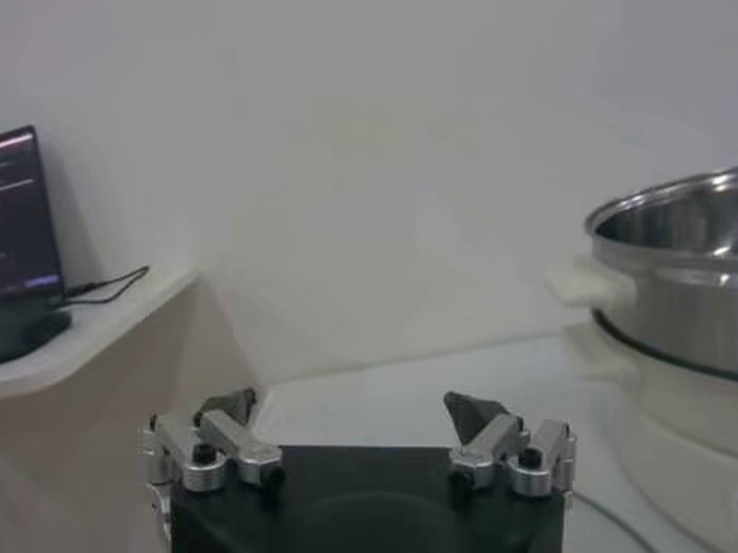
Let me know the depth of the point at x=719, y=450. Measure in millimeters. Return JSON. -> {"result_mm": 327}
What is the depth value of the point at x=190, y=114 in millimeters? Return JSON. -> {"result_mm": 679}
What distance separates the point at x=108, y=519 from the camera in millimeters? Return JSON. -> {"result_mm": 855}
